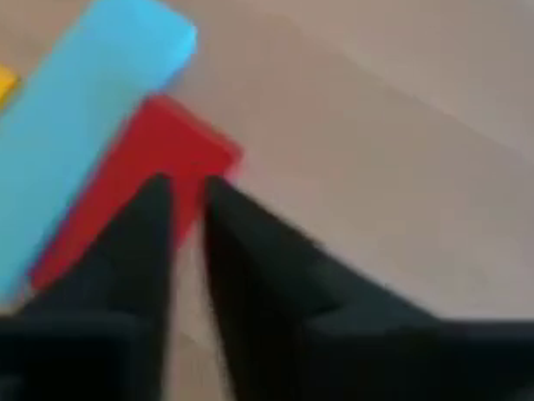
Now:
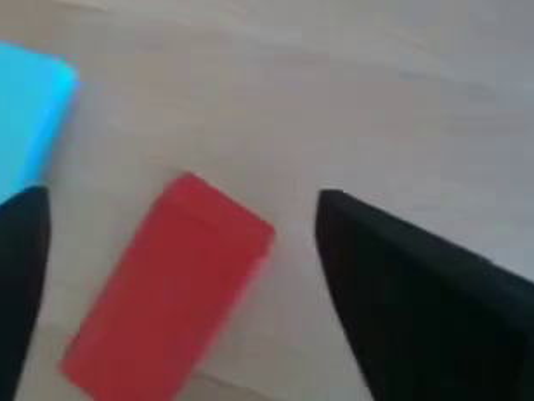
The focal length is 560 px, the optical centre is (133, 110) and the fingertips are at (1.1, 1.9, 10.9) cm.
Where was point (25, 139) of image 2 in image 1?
[135, 83]
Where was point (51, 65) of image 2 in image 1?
[180, 23]
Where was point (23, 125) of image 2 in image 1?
[139, 72]
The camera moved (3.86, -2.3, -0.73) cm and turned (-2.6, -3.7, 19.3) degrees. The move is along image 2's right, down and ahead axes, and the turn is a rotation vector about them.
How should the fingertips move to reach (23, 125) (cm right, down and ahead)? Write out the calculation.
Same point in image 1: (139, 72)
Lens distortion: small
Corrected for the turn = (139, 72) rotated by (2.6, 3.7, -19.3) degrees = (157, 41)
Shift in x = 157 - 23 = 134 px
Pixels from centre = 157 - 133 = 24 px
Depth = (focal length * move right - pixels from centre * move ahead) / shift = (560 * 3.86 - 24 * (-0.73)) / 134 = (2161.6 - (-17.52)) / 134 = 2179.12 / 134 = 16.3 cm
Right of the camera = (x - centre x) * depth / focal length = (23 - 133) * 16.3 / 560 = -3.2 cm
Down from the camera = (y - centre y) * depth / focal length = (125 - 110) * 16.3 / 560 = 0.4 cm
From the fingertips = (right, down, depth) - fingertips = (-3.2, 0.4, 16.3) - (1.1, 1.9, 10.9) = (-4.3, -1.5, 5.4) cm
Between the fingers? no
